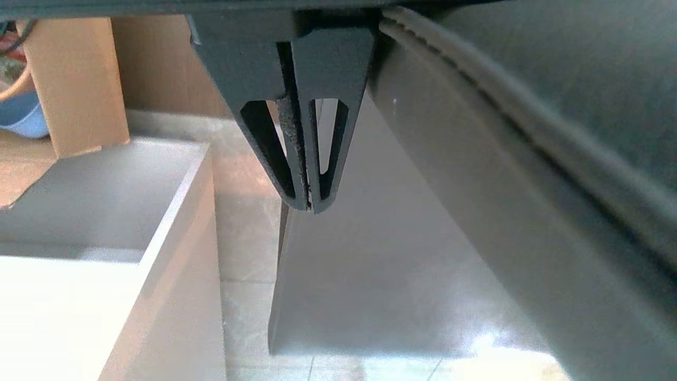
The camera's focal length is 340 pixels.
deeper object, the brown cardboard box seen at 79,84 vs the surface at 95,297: The brown cardboard box seen at 79,84.
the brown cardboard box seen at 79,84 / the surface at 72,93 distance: 0.018 m.
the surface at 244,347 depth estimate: 1.388 m.
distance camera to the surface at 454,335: 0.402 m.
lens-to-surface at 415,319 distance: 0.376 m.
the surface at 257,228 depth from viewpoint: 1.022 m.
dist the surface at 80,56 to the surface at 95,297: 0.380 m.
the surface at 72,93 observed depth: 0.563 m.
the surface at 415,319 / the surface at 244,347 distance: 1.221 m.
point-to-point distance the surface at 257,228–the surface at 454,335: 0.726 m.
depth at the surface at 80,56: 0.543 m.
